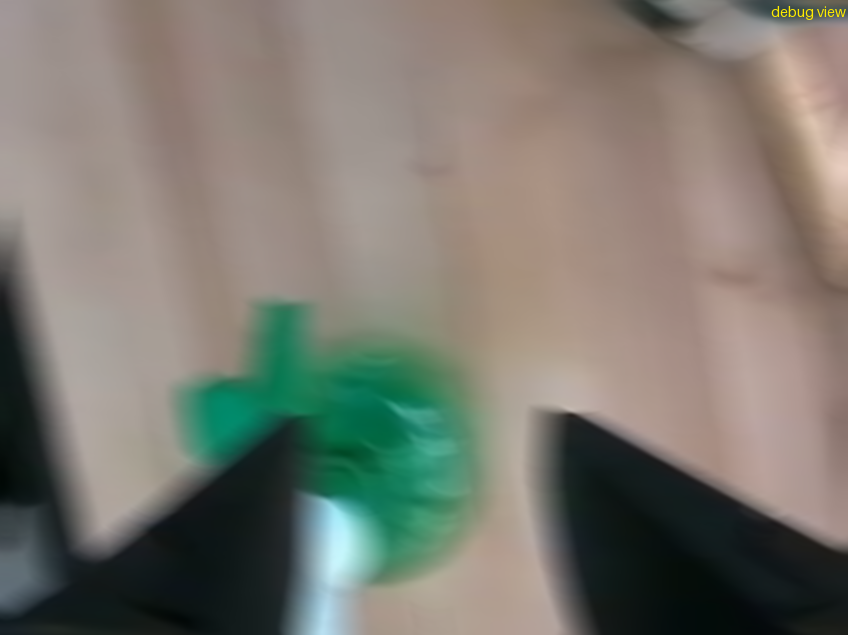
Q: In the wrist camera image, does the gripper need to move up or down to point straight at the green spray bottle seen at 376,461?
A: down
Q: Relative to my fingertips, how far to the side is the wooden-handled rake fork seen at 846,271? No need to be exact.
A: 16 cm right
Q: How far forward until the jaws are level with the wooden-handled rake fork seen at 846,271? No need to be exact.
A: roughly 19 cm
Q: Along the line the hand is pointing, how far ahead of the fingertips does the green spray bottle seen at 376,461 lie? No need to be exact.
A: roughly 12 cm
